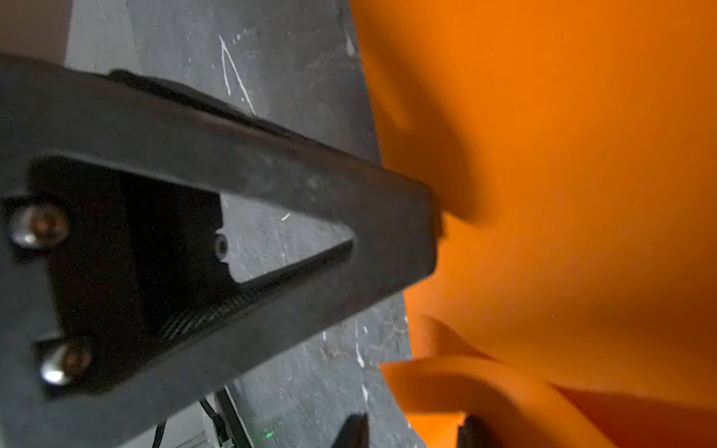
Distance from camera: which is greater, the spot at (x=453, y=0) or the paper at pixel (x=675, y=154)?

spot at (x=453, y=0)

